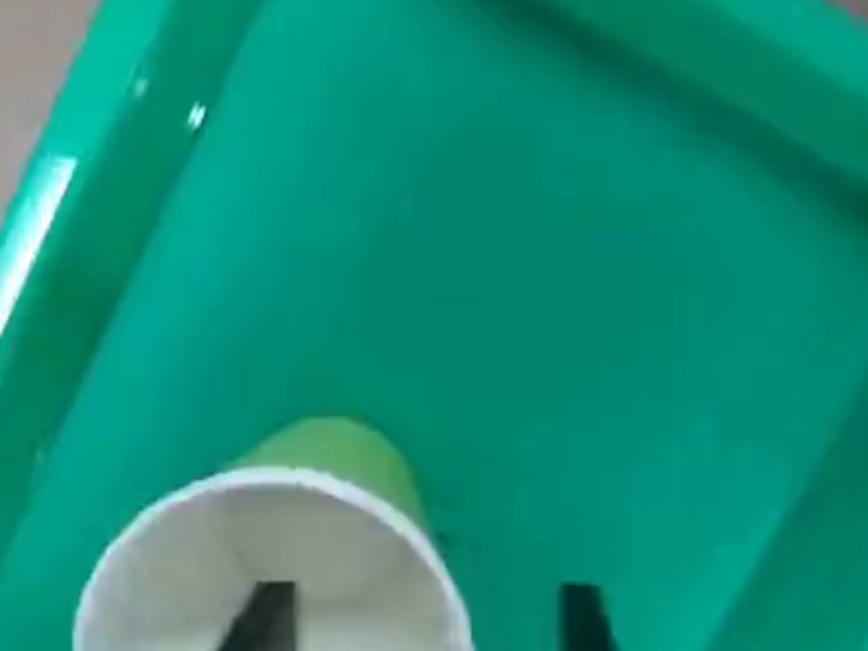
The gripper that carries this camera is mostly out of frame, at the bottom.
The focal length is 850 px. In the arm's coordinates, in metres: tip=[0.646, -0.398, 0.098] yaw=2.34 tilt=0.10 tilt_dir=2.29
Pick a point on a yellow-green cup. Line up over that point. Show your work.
Yellow-green cup: at (353, 566)
Going straight down, the gripper lands at: (429, 610)
Offset right in the picture ≈ -0.017 m
Offset up in the picture ≈ -0.012 m (as if seen from straight overhead; perspective puts the point's pixel above the landing spot)
Picture right, in the arm's axes = (cos(yaw), sin(yaw)) = (cos(2.34), sin(2.34)) = (-0.696, 0.718)
Picture up, in the arm's axes = (-sin(yaw), cos(yaw)) = (-0.718, -0.696)
Move = offset right × picture right + offset up × picture up = -0.017 × (-0.696, 0.718) + (-0.012) × (-0.718, -0.696) = (0.020, -0.004) m
Target = tip + move = (0.646, -0.398) + (0.020, -0.004) = (0.666, -0.402) m
Length of the move = √(0.020² + (-0.004)²) = 0.02040 m
Lined up already (within 0.02 m)? 0.02040 ≥ 0.02, so no
